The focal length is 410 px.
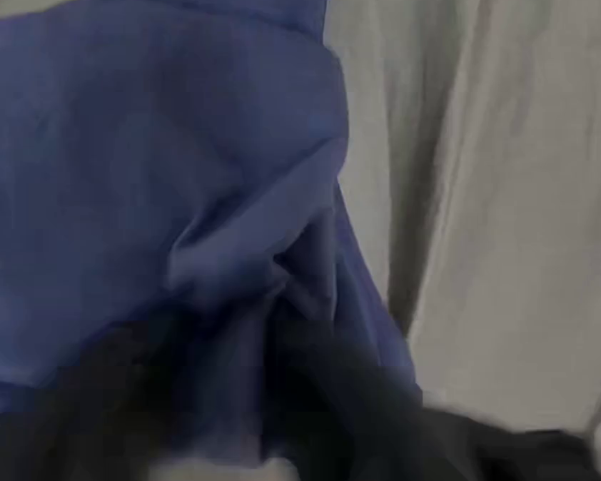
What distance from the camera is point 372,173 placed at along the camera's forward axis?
0.138 m

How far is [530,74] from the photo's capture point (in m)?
0.139

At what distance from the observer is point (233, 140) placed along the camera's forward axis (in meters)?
0.138

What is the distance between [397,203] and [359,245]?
0.019 meters

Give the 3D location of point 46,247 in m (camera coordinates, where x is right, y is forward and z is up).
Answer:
(-0.098, 0.139, -0.007)

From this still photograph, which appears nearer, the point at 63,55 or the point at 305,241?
the point at 305,241

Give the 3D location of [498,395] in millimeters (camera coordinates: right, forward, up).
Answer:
(70, 130, -57)

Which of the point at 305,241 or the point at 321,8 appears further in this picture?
the point at 321,8

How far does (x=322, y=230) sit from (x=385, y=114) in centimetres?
5.0

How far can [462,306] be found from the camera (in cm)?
13.2

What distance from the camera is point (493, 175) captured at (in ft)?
0.442

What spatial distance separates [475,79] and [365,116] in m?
0.046

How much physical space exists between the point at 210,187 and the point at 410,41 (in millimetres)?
95

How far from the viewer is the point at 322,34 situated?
0.146 m

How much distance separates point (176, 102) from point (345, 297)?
92mm

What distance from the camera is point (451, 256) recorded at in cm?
13.3

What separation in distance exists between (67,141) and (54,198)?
0.024m

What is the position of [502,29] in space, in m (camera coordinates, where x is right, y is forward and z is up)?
(0.087, 0.140, 0.079)

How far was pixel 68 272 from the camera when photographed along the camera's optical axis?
13.9 cm

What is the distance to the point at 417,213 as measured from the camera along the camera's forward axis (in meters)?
0.135
